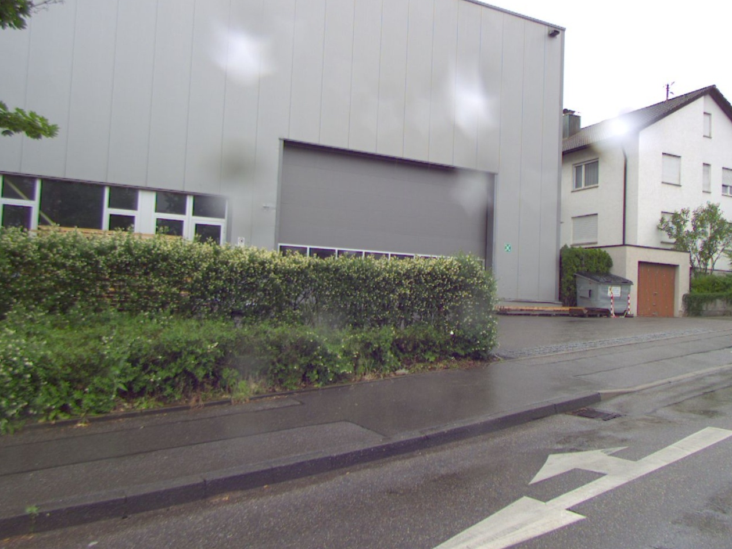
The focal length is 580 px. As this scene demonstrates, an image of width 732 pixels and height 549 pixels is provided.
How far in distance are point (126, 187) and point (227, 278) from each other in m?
9.90

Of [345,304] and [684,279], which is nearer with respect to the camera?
[345,304]

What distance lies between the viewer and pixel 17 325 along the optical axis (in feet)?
21.1

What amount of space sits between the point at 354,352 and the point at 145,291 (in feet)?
9.06

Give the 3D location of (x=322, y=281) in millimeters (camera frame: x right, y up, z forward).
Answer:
(-597, -90, 8040)

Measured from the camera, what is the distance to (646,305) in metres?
22.9

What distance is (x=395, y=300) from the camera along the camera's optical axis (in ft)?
27.7

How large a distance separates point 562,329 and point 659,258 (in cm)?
1148

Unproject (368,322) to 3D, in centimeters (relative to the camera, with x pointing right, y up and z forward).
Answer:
(4, -66, 836)

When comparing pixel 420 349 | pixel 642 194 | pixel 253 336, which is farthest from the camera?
pixel 642 194

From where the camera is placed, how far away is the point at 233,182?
17.1 meters

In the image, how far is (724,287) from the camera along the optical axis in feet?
76.5

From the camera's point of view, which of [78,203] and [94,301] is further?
[78,203]

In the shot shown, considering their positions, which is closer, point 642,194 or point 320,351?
point 320,351

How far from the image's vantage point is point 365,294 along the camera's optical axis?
8297 mm

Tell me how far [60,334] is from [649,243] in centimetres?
2598

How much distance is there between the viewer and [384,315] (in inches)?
330

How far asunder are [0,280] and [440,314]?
5778 mm

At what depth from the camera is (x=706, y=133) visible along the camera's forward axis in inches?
1106

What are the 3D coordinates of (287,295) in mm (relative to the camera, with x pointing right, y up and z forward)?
(-1082, -280, 8017)

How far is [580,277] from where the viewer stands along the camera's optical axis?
21.9 m

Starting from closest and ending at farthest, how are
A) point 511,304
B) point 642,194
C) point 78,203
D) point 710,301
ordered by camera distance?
point 78,203 → point 511,304 → point 710,301 → point 642,194

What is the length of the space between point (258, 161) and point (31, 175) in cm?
593
